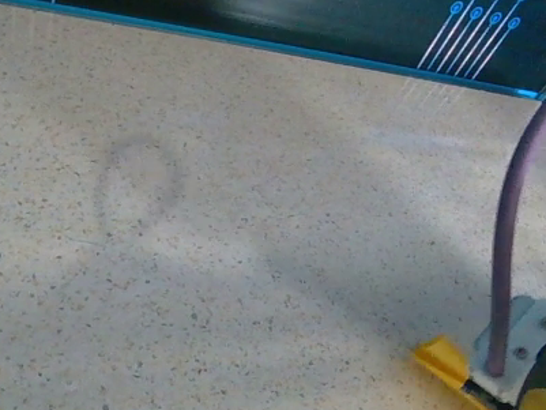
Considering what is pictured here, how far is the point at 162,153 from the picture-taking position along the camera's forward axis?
445 mm

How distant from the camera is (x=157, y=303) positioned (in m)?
0.345

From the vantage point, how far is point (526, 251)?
55.6cm

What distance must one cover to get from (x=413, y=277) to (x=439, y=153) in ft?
0.709

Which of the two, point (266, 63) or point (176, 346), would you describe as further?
point (266, 63)

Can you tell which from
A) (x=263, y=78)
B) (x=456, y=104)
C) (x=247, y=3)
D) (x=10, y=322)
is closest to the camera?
(x=10, y=322)

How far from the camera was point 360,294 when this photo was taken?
1.387ft

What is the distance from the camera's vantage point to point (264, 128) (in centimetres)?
52.5

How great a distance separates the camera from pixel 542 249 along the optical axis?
0.570m

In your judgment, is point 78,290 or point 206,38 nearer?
point 78,290

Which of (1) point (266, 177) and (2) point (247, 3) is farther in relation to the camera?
(2) point (247, 3)

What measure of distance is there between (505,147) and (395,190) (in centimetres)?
24.7

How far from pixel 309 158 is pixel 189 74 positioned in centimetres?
15.0

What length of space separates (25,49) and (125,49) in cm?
9.8

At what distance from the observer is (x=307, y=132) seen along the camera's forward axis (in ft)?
1.801

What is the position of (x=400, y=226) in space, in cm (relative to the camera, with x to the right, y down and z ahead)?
(11.9, 2.1, 50.3)

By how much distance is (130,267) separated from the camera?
0.355 meters

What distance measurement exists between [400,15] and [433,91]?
0.360ft

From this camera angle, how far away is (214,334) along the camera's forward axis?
0.347 metres

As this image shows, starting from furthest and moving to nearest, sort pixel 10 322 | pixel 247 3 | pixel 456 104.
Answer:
pixel 456 104, pixel 247 3, pixel 10 322

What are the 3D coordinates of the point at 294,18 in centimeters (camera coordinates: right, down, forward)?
(2.6, -23.0, 66.6)

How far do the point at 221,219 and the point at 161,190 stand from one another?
0.173 feet

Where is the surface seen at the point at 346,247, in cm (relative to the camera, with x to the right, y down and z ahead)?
(6.2, 3.6, 45.5)
